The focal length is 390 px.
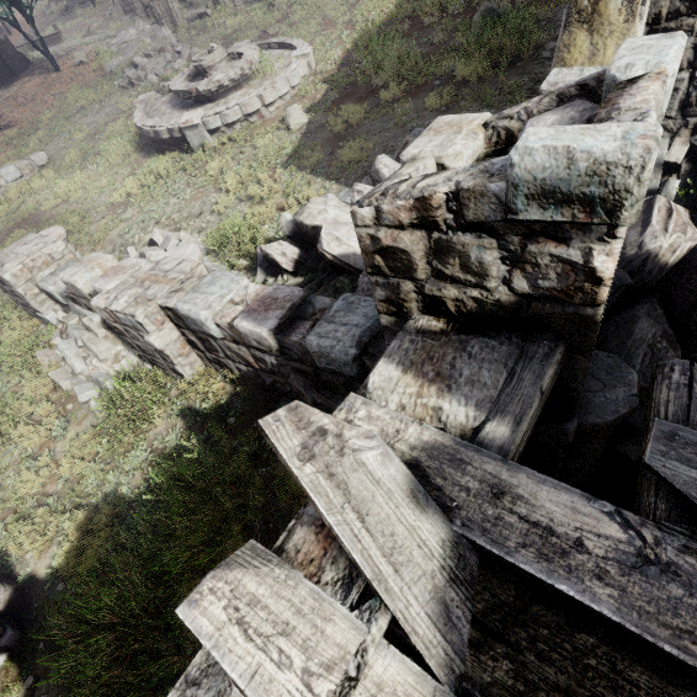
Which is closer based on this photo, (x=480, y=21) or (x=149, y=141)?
(x=480, y=21)

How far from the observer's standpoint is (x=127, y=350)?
731 cm

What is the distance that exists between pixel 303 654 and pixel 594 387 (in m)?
2.75

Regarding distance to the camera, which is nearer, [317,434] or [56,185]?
[317,434]

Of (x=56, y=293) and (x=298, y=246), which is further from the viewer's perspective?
(x=56, y=293)

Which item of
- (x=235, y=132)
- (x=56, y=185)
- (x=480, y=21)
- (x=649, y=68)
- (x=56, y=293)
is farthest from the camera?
(x=56, y=185)

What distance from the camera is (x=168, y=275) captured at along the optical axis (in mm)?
6050

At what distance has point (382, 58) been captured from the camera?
10412 mm

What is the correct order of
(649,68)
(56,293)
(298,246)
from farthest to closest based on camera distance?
(56,293), (298,246), (649,68)

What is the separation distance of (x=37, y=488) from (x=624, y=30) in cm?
965

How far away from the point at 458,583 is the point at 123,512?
5642 millimetres

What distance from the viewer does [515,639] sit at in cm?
120

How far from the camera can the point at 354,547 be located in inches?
53.9

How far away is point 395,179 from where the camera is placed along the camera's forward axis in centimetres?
225

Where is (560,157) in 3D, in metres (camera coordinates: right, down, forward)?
(0.78, -0.70, 1.43)

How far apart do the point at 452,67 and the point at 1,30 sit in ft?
262

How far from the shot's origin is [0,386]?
335 inches

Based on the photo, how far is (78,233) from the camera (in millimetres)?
11818

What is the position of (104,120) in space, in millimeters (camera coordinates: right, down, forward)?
(-10140, -9475, 17039)

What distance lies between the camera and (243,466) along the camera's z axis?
16.7 feet

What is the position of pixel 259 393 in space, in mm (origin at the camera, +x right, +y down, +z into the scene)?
(-1337, 688, 5981)

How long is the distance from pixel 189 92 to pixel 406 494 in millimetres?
14540

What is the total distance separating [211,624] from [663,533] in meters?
1.63
